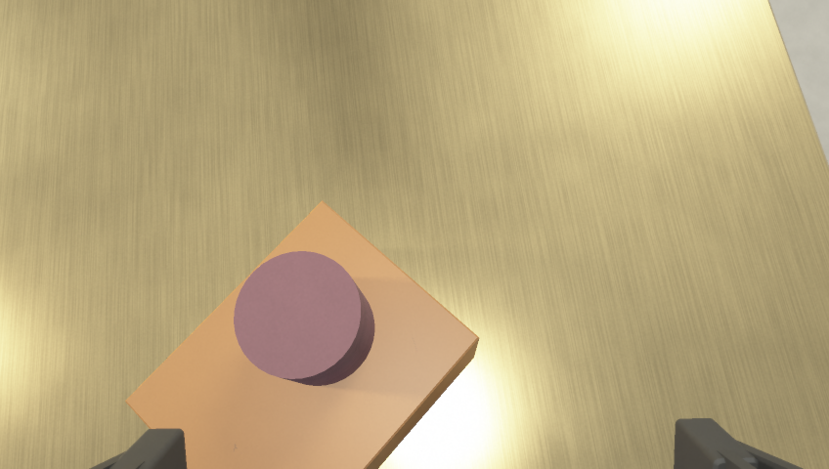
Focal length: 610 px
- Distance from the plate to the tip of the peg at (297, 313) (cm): 2.6
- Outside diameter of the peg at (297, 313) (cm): 3.1
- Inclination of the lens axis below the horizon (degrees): 72
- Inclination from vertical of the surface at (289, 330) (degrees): 90
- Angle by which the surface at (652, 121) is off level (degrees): 0
